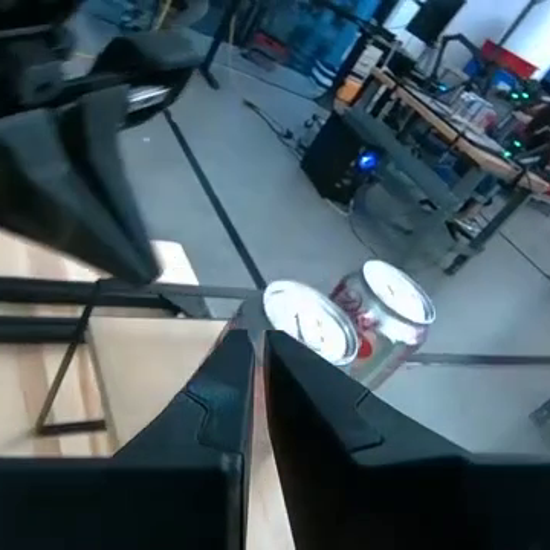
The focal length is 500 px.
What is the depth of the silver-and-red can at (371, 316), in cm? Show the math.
Physical span ≈ 6.0 cm
Opposite edges: (338, 284), (409, 354)
Apparent span = √((409 − 338)² + (354 − 284)²) = 100 px
Depth = focal length × physical span / apparent span = 500 × 6.0 / 100 = 30.0 cm
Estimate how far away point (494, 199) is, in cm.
333.1
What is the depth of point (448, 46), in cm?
342.9
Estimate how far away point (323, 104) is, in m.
4.919
